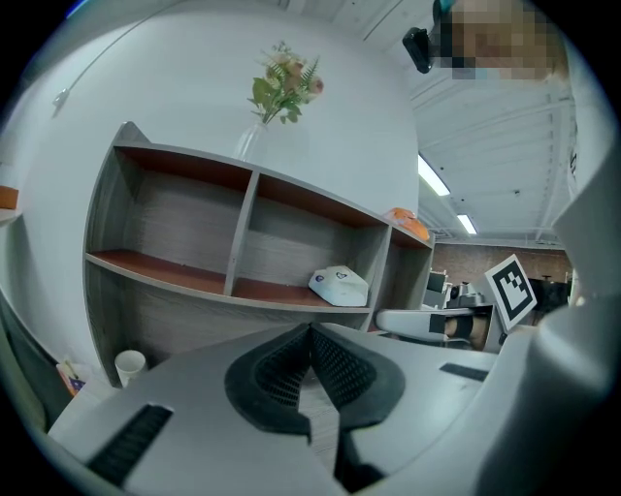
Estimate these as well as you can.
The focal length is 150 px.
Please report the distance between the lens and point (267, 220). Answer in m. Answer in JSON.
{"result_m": 0.348}
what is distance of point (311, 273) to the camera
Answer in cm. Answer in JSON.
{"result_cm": 40.2}
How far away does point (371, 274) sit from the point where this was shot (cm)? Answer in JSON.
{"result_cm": 34.9}
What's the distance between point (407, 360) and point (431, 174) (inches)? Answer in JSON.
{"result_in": 98.2}
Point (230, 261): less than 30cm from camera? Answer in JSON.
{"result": true}
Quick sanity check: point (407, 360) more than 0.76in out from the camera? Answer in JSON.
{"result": true}
